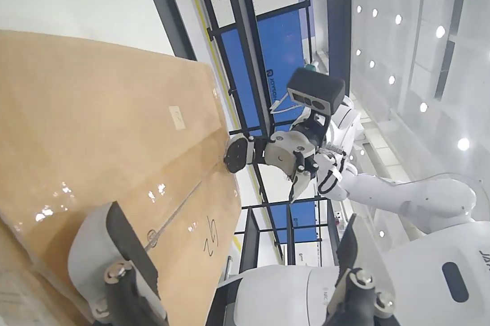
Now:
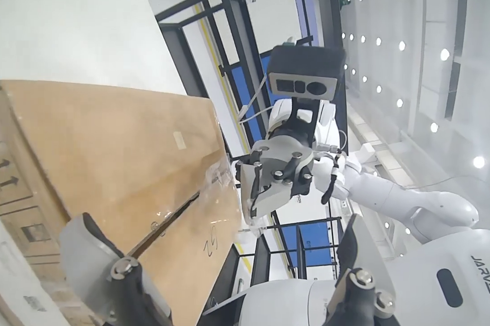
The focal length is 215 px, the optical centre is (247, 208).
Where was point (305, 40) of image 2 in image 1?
[302, 5]
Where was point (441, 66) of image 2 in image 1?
[435, 43]
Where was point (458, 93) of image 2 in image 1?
[451, 73]
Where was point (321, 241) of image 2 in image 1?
[308, 218]
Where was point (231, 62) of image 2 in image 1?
[220, 25]
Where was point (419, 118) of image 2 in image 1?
[410, 97]
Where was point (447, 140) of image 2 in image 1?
[434, 121]
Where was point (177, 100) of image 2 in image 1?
[171, 64]
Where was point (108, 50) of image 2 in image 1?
out of view
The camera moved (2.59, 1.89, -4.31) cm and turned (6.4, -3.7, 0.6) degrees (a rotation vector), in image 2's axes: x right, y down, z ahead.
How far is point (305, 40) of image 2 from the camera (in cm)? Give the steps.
Same point in image 1: (302, 5)
Lens distortion: too large to triangulate
Depth ~ 240.6 cm
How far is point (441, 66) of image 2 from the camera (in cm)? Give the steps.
Same point in image 1: (435, 43)
Lens distortion: too large to triangulate
Depth ~ 342.6 cm
